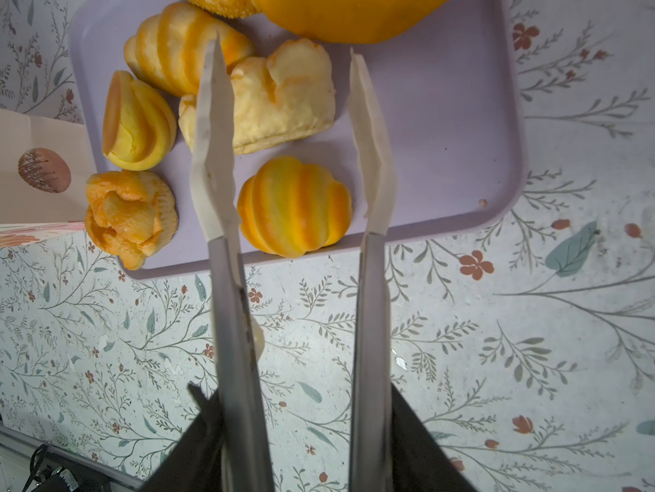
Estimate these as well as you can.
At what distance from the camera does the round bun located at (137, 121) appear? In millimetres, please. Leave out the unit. 195
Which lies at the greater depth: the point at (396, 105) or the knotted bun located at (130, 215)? knotted bun located at (130, 215)
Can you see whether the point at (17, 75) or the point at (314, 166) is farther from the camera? point at (17, 75)
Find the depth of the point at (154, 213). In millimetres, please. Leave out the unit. 241
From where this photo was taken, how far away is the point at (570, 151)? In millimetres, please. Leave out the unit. 165
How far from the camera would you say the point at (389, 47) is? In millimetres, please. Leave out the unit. 183
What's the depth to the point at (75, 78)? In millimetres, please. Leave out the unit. 275
